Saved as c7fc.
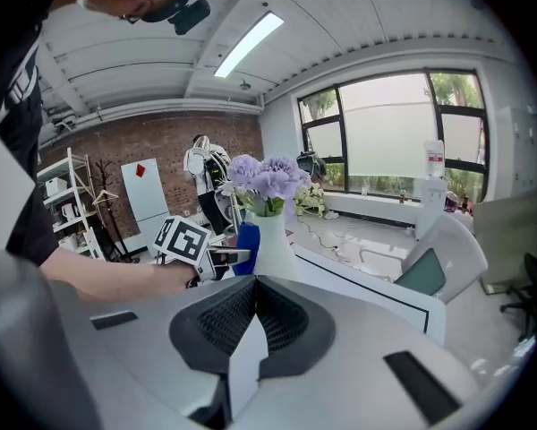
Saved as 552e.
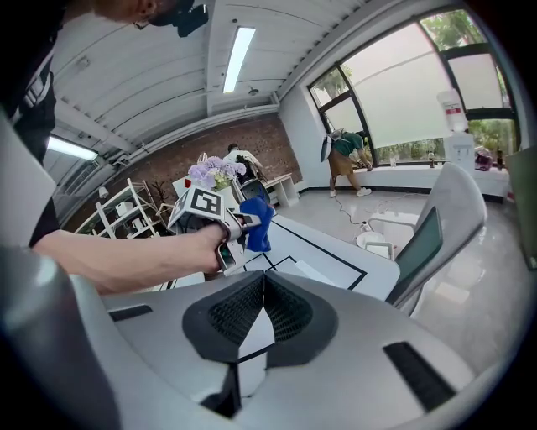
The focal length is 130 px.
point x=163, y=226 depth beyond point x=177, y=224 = 222.8 cm
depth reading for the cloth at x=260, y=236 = 32.2 cm
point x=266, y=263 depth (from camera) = 30.2 cm
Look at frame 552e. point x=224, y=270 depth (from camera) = 19.6 cm
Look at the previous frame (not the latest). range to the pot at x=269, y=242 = 25.3 cm
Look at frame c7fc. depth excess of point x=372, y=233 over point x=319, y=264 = 143.9 cm
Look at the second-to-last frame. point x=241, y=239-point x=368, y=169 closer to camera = Point x=241, y=239
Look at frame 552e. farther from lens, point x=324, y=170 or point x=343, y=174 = Point x=324, y=170
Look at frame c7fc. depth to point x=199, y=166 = 37.8 cm
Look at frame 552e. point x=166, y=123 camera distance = 200.3 cm
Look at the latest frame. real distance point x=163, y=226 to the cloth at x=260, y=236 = 315.7 cm
